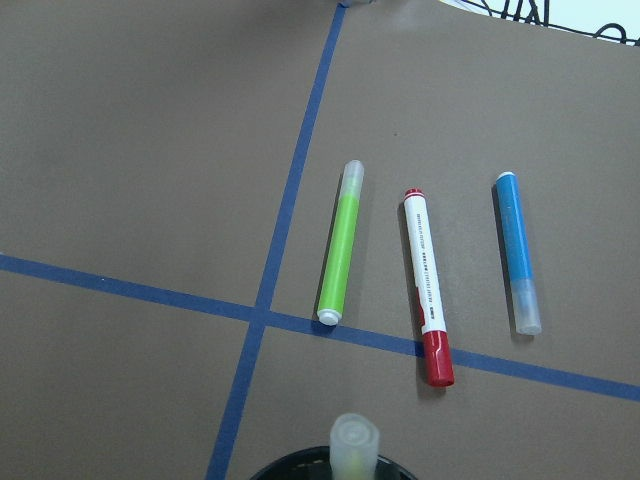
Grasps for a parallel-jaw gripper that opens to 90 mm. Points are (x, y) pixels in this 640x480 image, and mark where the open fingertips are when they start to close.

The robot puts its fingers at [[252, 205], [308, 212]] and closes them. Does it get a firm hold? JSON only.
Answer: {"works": false, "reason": "misses"}

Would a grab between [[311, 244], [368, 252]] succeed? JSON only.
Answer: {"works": true}

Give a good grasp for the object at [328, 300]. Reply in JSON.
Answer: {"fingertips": [[316, 234], [368, 244]]}

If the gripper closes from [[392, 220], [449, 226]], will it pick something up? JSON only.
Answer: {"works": false, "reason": "off_balance"}

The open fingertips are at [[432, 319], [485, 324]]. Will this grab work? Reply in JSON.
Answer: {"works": false, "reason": "finger_hits_object"}

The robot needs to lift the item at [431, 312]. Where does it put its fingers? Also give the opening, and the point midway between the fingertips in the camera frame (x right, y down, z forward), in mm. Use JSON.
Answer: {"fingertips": [[397, 278], [447, 281]], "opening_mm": 35, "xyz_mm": [70, 26, 315]}

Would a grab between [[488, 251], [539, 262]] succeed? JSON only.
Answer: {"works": true}

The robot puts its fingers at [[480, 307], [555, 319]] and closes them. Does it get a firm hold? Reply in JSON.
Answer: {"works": false, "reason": "off_balance"}

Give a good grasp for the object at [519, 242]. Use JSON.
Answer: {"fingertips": [[489, 244], [537, 251]]}

